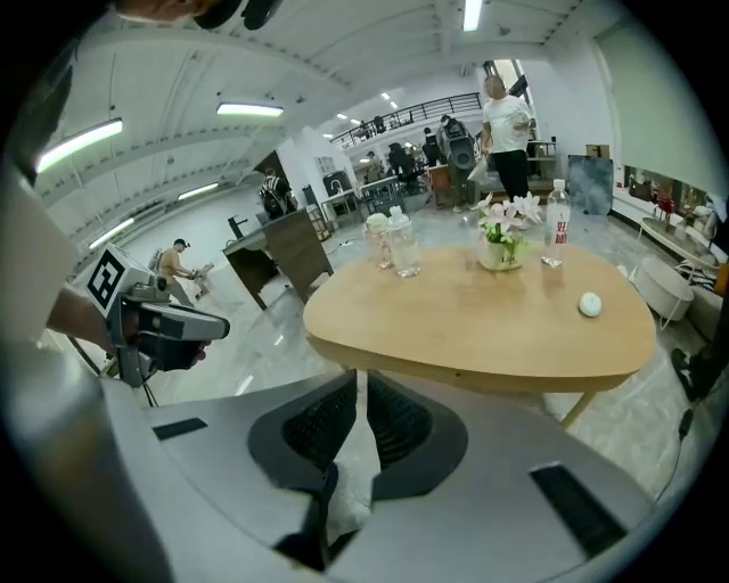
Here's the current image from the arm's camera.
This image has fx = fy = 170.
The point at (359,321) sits 1.4 ft from the camera.
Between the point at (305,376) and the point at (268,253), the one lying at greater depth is the point at (268,253).
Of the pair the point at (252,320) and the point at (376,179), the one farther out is the point at (376,179).
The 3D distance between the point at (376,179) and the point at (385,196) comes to 1.5 ft.
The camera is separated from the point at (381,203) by 11.2 ft.
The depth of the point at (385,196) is 11.1 ft.
